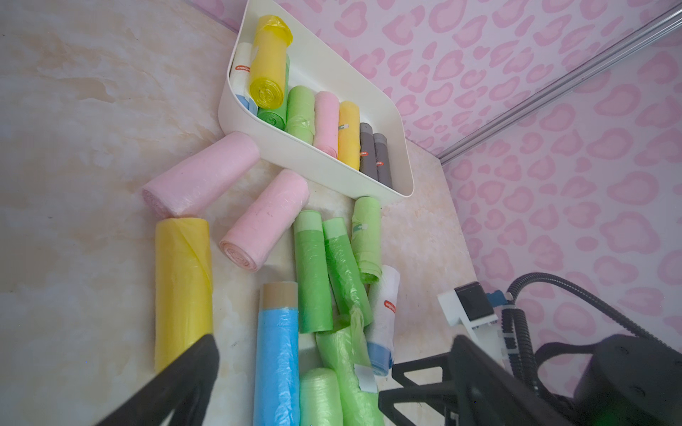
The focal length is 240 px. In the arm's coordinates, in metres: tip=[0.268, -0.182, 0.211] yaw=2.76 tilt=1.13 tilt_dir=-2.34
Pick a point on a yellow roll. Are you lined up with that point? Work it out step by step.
Yellow roll: at (183, 247)
Where the gripper would land if it went straight down: (204, 356)
Offset right in the picture ≈ -0.049 m
Offset up in the picture ≈ 0.079 m
Picture right, in the arm's axes = (cos(yaw), sin(yaw)) = (cos(2.76), sin(2.76)) = (-0.928, 0.372)
Picture up, in the arm's axes = (-sin(yaw), cos(yaw)) = (-0.372, -0.928)
Move = offset right × picture right + offset up × picture up = -0.049 × (-0.928, 0.372) + 0.079 × (-0.372, -0.928) = (0.016, -0.092) m
Target = tip + move = (0.268, -0.182) + (0.016, -0.092) = (0.284, -0.274) m
Length of the move = √(0.016² + (-0.092)²) = 0.093 m
Lined up (within 0.02 m)? 0.093 ≥ 0.02, so no
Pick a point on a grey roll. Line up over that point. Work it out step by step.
Grey roll: at (368, 156)
Where the gripper would land if it went straight down: (204, 356)
Offset right in the picture ≈ 0.207 m
Offset up in the picture ≈ 0.323 m
Picture right, in the arm's axes = (cos(yaw), sin(yaw)) = (cos(2.76), sin(2.76)) = (-0.928, 0.372)
Picture up, in the arm's axes = (-sin(yaw), cos(yaw)) = (-0.372, -0.928)
Move = offset right × picture right + offset up × picture up = 0.207 × (-0.928, 0.372) + 0.323 × (-0.372, -0.928) = (-0.312, -0.223) m
Target = tip + move = (0.268, -0.182) + (-0.312, -0.223) = (-0.044, -0.405) m
Length of the move = √((-0.312)² + (-0.223)²) = 0.384 m
Lined up already (within 0.02 m)? 0.384 ≥ 0.02, so no
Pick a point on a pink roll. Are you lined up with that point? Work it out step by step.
Pink roll: at (183, 190)
Where the gripper would land if it went straight down: (204, 356)
Offset right in the picture ≈ -0.063 m
Offset up in the picture ≈ 0.131 m
Picture right, in the arm's axes = (cos(yaw), sin(yaw)) = (cos(2.76), sin(2.76)) = (-0.928, 0.372)
Picture up, in the arm's axes = (-sin(yaw), cos(yaw)) = (-0.372, -0.928)
Move = offset right × picture right + offset up × picture up = -0.063 × (-0.928, 0.372) + 0.131 × (-0.372, -0.928) = (0.010, -0.145) m
Target = tip + move = (0.268, -0.182) + (0.010, -0.145) = (0.278, -0.327) m
Length of the move = √(0.010² + (-0.145)²) = 0.145 m
Lined up (within 0.02 m)? 0.145 ≥ 0.02, so no
